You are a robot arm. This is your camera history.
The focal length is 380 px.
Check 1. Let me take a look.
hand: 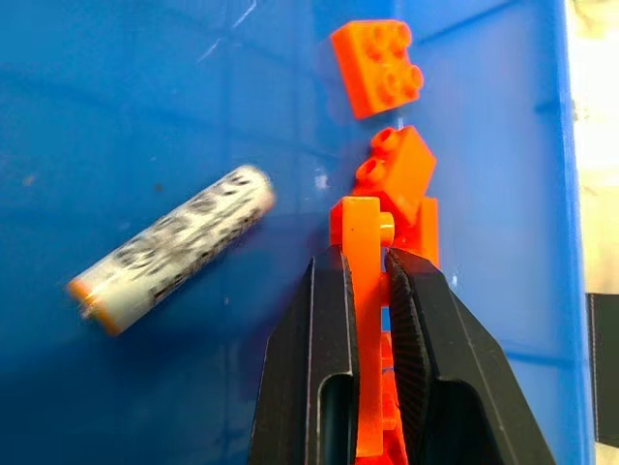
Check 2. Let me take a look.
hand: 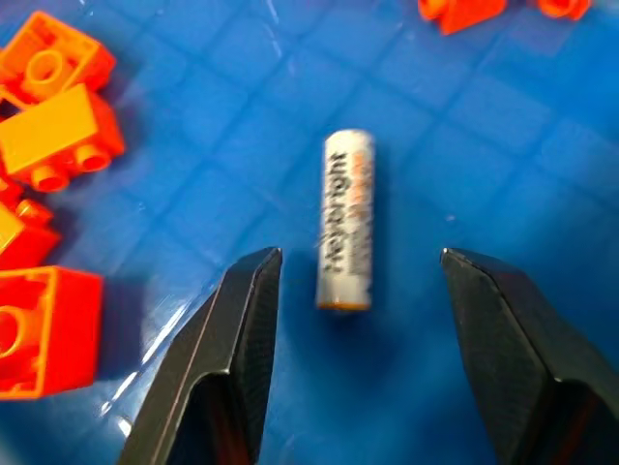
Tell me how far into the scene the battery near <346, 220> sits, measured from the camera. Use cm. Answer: Roughly 10.7 centimeters.
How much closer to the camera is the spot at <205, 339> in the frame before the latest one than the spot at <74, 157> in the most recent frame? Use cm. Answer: 2.9 centimeters.
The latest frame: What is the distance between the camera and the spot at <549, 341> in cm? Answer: Roughly 6.1 centimeters.
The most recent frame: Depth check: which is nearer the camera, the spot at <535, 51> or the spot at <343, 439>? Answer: The spot at <343, 439>.
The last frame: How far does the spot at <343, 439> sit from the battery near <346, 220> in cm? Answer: Roughly 5.7 centimeters.
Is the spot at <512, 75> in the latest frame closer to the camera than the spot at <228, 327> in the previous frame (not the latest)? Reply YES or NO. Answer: NO.
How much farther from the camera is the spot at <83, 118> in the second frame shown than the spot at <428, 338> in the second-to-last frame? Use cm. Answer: 5.9 centimeters.
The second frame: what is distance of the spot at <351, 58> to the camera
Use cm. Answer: Roughly 13.8 centimeters.
